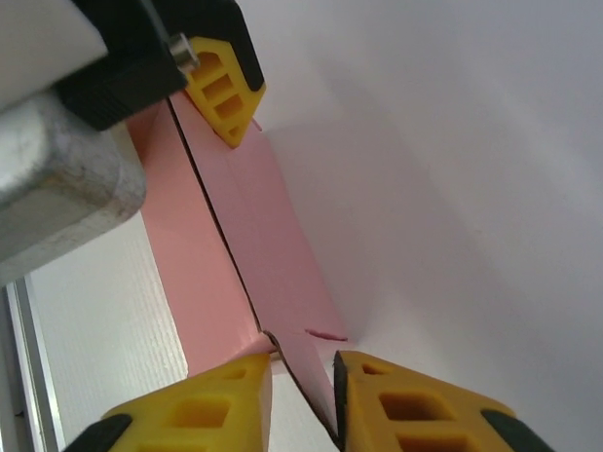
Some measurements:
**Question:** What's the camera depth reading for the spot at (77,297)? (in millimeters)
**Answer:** 257

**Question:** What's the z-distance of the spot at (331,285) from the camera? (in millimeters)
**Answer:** 221

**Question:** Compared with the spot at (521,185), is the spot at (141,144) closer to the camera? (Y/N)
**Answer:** Y.

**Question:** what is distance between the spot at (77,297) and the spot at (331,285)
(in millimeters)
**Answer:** 174

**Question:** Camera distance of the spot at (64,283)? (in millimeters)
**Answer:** 263

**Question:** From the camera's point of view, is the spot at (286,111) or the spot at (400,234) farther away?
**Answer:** spot at (286,111)

